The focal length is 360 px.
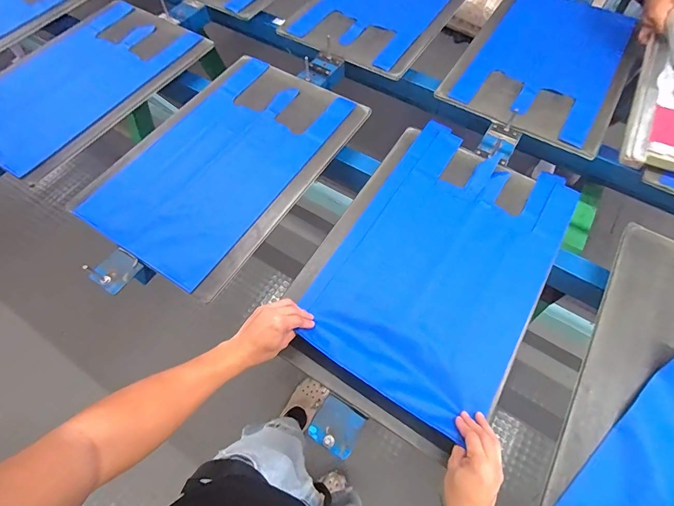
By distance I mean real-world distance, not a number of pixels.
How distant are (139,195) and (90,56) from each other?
0.55 metres

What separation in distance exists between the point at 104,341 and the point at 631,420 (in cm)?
216.1

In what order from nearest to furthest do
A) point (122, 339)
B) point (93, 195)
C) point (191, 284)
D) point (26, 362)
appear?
point (191, 284) < point (93, 195) < point (26, 362) < point (122, 339)

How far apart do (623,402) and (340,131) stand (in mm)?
753

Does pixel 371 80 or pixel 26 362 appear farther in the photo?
pixel 26 362

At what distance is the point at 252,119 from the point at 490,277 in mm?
646

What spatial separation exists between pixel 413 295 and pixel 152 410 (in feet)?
1.47

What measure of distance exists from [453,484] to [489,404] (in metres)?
0.15

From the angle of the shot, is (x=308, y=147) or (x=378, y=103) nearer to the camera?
(x=308, y=147)

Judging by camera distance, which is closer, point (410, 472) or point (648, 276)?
point (648, 276)

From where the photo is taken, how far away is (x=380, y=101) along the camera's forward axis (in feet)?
3.44

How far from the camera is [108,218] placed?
0.74m

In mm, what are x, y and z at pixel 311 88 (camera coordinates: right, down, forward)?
(-65, -422, 927)

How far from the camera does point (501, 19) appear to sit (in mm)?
1065

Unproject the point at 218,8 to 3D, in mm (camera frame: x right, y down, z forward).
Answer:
(-390, -801, 1182)

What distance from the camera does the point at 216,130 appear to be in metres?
0.86

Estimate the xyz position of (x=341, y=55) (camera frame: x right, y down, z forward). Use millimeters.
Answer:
(14, -557, 1016)

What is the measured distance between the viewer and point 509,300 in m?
0.67

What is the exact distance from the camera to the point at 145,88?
936 mm

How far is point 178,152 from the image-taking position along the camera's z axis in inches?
32.34

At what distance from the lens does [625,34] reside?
1.07m

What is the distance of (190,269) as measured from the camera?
698 millimetres

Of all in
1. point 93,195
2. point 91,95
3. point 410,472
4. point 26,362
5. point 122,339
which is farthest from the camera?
point 122,339
